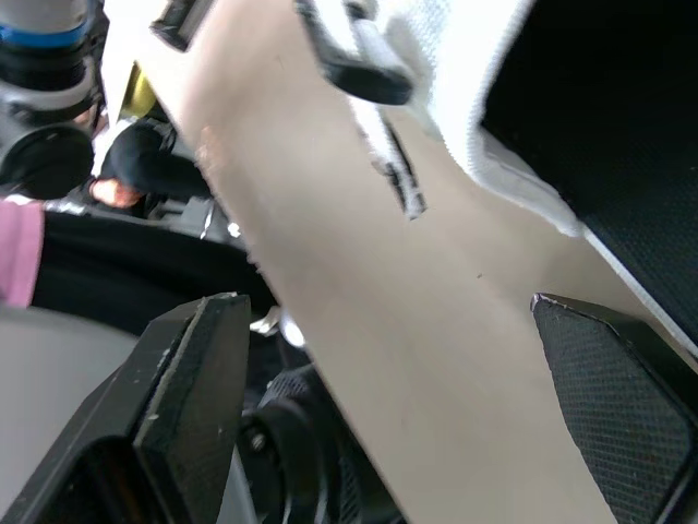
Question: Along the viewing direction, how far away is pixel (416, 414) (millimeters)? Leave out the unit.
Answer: 121

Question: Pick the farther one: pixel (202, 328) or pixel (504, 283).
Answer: pixel (504, 283)

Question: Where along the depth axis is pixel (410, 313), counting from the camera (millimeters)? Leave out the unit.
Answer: 126

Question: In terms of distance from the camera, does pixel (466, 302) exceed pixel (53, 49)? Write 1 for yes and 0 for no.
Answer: 0

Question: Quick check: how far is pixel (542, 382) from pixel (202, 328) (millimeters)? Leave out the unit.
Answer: 74

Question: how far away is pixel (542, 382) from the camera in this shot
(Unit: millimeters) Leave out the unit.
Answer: 96

